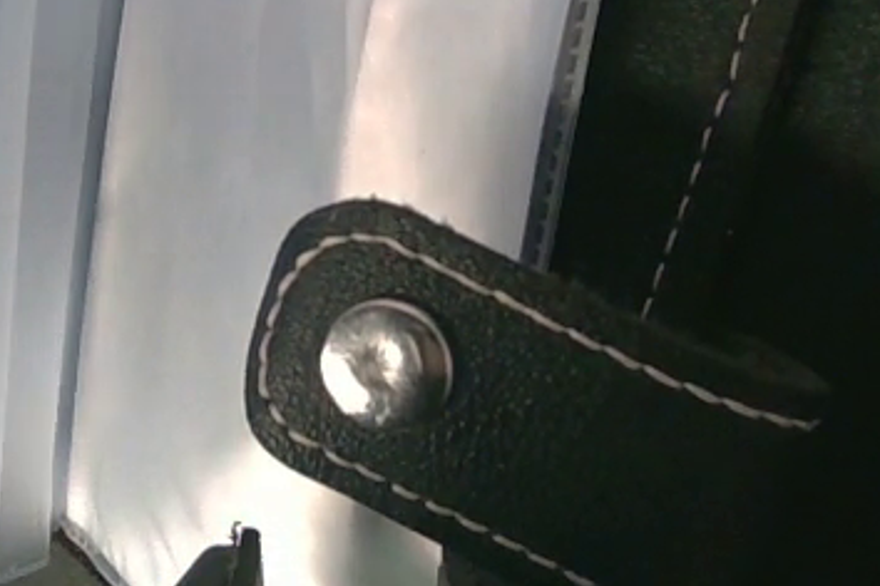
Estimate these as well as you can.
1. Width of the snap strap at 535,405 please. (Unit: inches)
Around 0.8 inches across.
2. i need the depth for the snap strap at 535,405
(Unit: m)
0.064 meters, roughly.
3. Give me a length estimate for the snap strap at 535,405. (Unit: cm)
3.7 centimeters, roughly.
